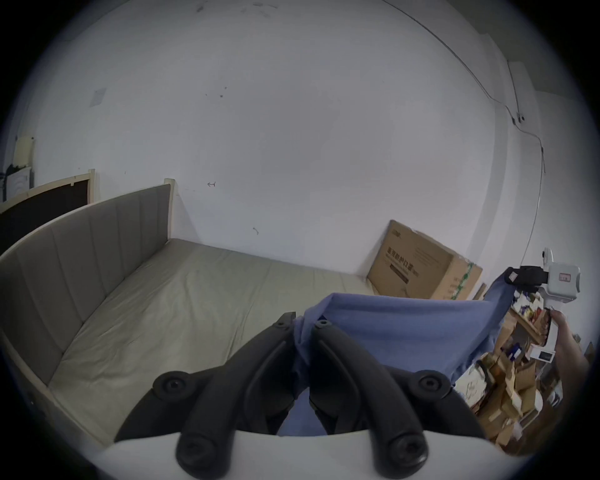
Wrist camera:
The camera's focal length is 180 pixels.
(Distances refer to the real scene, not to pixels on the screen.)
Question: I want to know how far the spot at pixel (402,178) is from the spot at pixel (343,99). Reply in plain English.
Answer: My estimate is 27.0 in.

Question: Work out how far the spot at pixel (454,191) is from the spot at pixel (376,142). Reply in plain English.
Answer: Best guess: 38.4 in.

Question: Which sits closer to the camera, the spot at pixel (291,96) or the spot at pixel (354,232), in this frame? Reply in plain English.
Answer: The spot at pixel (291,96) is nearer.

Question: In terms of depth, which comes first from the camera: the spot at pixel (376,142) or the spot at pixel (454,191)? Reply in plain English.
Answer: The spot at pixel (376,142) is nearer the lens.

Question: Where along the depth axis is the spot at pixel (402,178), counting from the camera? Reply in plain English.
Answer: Close to 43.4 in.

